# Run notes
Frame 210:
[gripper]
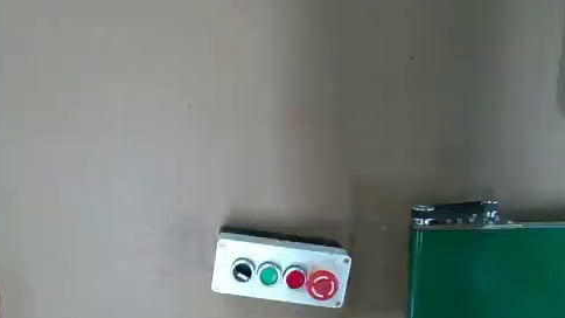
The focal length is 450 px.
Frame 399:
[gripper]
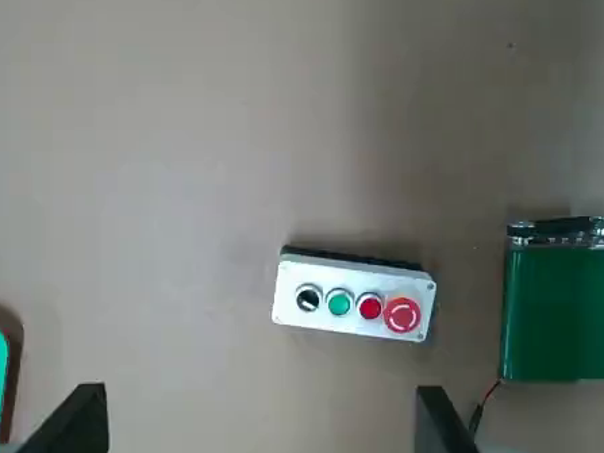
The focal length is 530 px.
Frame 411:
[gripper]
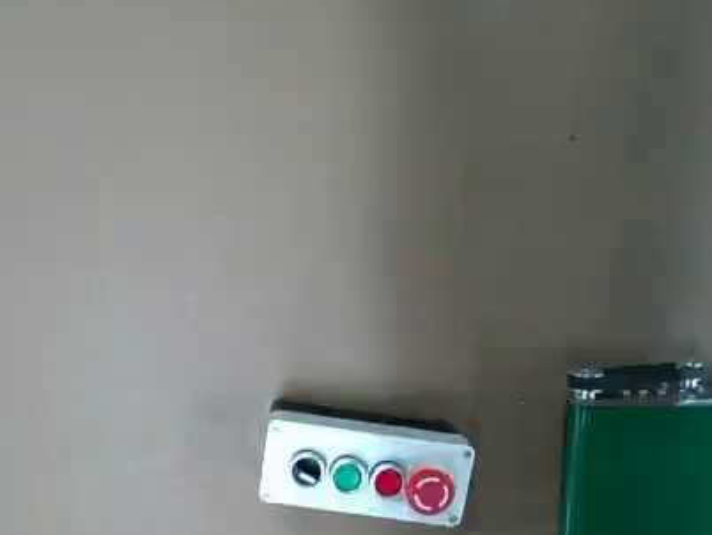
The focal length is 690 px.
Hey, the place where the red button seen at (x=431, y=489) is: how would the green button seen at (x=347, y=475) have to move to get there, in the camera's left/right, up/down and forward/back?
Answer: 2.6 inches right, 0.4 inches down and 0.4 inches back
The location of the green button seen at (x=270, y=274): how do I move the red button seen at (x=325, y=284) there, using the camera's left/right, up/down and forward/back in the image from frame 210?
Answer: 2.6 inches left, 0.4 inches up and 0.4 inches forward
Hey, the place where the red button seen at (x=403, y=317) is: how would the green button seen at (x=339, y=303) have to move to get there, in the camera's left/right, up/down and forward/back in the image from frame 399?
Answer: 2.6 inches right, 0.5 inches down and 0.4 inches back
